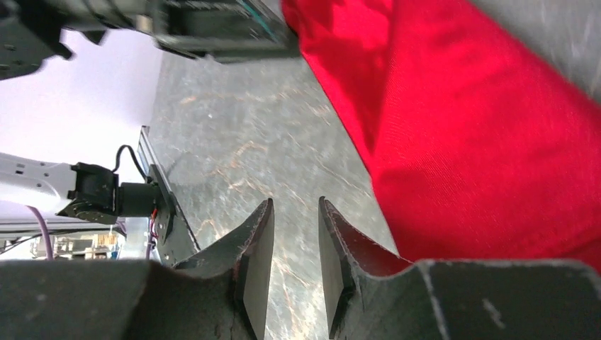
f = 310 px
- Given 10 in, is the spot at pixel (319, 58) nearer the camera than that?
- Yes
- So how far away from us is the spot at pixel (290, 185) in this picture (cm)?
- 25.2 cm
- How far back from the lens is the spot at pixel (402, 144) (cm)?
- 14.3 cm
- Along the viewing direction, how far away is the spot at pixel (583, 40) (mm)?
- 113 mm
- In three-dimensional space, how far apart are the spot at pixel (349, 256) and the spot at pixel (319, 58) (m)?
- 0.154 m
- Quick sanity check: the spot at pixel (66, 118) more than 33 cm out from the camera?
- Yes
